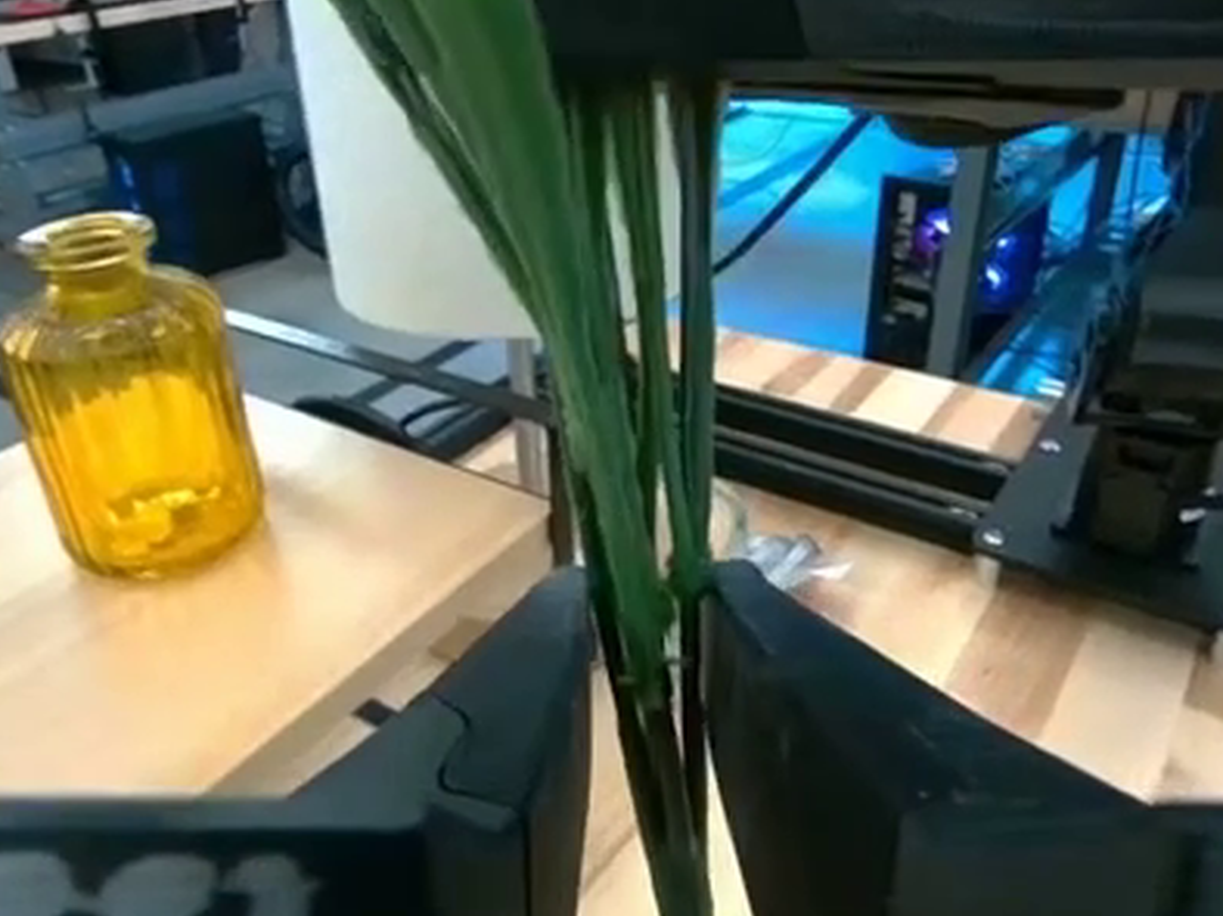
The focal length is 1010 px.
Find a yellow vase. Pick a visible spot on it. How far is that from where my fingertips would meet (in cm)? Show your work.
Where the fingertips would meet: at (655, 610), depth: about 11.0 cm
Yellow vase: at (110, 349), depth: about 26.6 cm
Forward = object depth - fingertip depth = 26.6 - 11.0 = 15.6 cm
Right of the fingertips: about -13.0 cm
Down from the fingertips: about -4.2 cm
Straight-line distance = sqrt(forward^2 + right^2 + down^2) = sqrt(15.6^2 + (-13.0)^2 + (-4.2)^2) = 20.7 cm
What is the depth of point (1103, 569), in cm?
46.5
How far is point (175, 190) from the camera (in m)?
3.17
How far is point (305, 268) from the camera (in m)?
3.34
